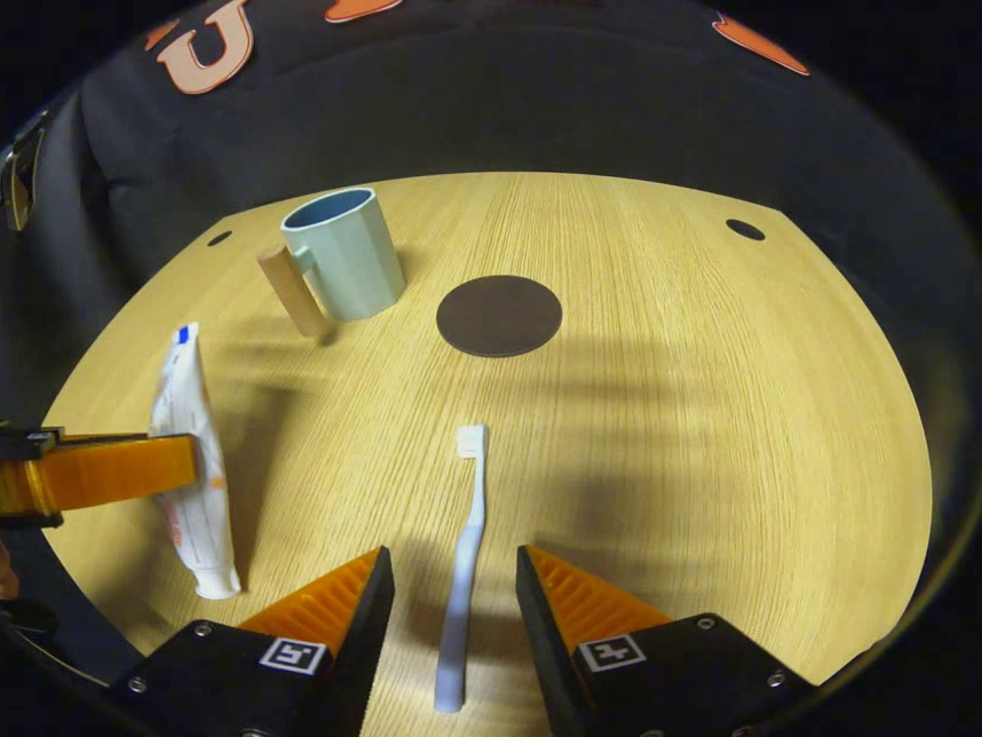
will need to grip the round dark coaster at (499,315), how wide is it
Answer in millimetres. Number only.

88

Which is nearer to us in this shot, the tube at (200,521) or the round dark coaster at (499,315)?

tube

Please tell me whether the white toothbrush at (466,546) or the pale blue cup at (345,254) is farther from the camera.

pale blue cup

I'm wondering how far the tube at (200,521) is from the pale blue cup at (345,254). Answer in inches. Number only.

8.1

